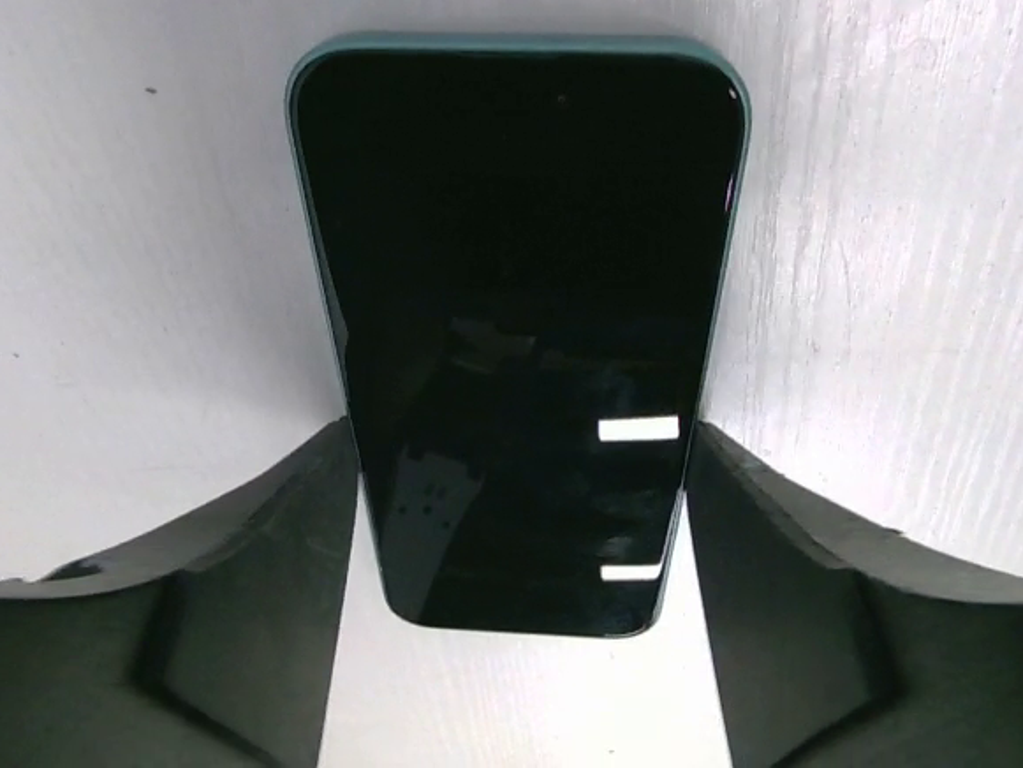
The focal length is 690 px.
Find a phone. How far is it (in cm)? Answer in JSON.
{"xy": [520, 196], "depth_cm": 10.3}
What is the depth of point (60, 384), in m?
0.150
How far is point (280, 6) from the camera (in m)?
0.101
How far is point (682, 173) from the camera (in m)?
0.100
